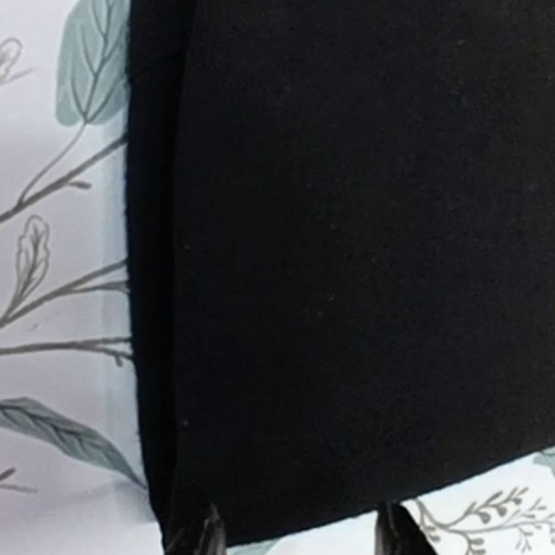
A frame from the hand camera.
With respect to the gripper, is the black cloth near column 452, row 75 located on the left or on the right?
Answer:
Right.
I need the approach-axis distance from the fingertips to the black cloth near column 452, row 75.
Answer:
Around 5.4 centimetres.
